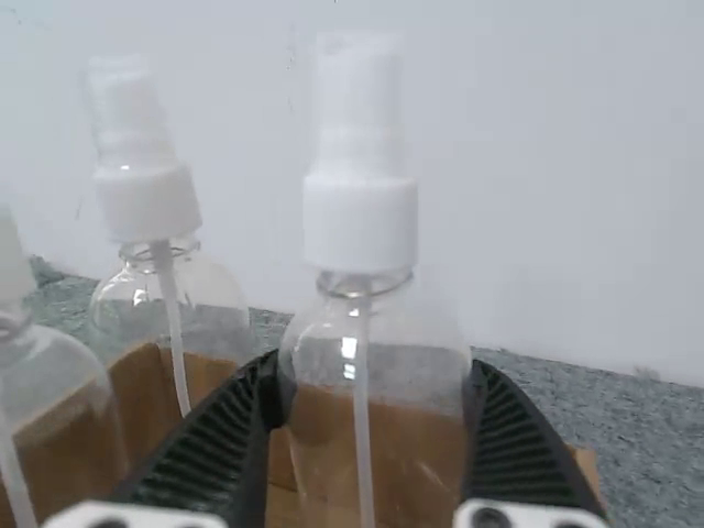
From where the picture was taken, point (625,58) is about 23.6 centimetres away.
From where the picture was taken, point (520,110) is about 26.0 centimetres away.
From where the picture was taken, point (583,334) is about 29.3 centimetres away.
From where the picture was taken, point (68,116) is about 35.7 centimetres away.
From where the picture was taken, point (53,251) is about 41.3 centimetres away.
